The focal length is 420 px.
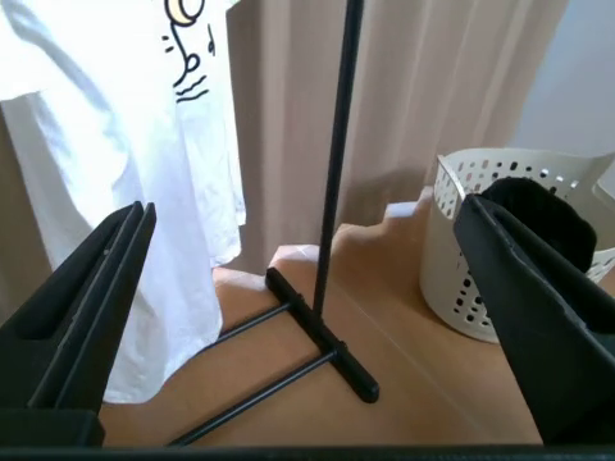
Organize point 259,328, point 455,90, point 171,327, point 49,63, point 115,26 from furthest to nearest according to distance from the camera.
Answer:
point 455,90 → point 259,328 → point 171,327 → point 115,26 → point 49,63

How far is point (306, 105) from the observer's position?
900mm

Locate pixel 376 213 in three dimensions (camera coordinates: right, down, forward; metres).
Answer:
(0.195, -0.051, 1.233)

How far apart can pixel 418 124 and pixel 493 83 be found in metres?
0.291

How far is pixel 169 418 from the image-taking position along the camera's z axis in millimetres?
802

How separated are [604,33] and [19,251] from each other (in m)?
1.489

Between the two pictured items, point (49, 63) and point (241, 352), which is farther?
point (241, 352)

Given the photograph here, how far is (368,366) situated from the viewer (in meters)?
0.929

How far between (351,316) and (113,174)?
0.806 metres

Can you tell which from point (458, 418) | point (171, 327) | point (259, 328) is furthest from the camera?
point (259, 328)

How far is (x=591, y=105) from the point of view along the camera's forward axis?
1263mm

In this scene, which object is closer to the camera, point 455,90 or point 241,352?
point 241,352

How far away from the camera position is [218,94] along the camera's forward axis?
1.731 feet

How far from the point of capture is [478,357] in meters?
0.966

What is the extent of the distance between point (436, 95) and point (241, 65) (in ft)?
2.029

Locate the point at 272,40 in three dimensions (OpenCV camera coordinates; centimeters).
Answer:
(-6.1, -32.3, 70.5)

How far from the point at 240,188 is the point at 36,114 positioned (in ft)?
1.703

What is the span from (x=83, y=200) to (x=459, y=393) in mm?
853

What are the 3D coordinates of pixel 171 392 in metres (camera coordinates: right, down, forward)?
(-0.282, 0.334, 0.840)

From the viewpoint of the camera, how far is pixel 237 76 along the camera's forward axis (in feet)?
2.337

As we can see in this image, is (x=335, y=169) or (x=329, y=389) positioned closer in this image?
(x=335, y=169)

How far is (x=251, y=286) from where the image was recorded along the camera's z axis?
3.554ft

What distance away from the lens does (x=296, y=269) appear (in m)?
1.141
